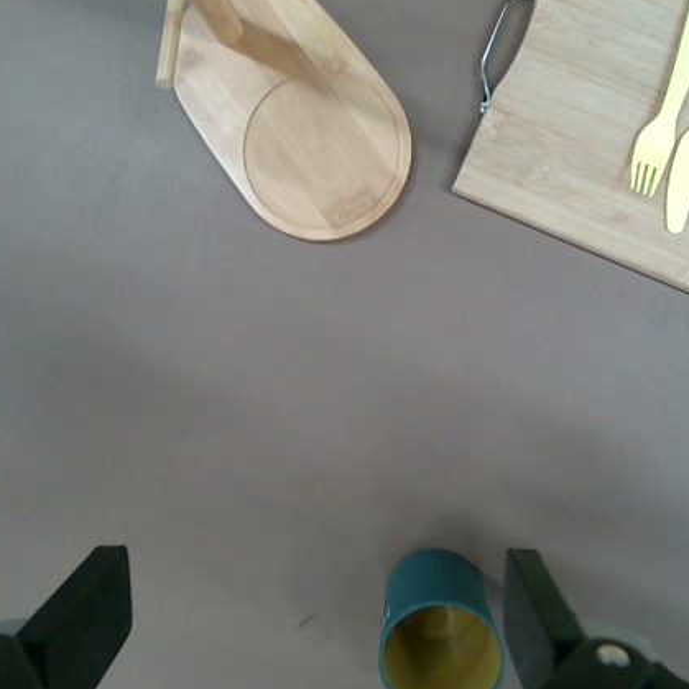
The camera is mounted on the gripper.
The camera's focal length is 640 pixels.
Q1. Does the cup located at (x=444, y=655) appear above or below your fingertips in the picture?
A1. below

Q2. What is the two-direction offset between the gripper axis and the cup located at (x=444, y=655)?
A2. right 7.4 cm; down 19.0 cm

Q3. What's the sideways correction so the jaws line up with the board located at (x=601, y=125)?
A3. right 18.7 cm

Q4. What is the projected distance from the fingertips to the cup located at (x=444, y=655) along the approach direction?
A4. 28.3 cm

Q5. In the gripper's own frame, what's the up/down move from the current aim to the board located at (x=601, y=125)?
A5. up 19.4 cm

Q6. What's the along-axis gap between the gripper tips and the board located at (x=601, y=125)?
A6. 31.7 cm

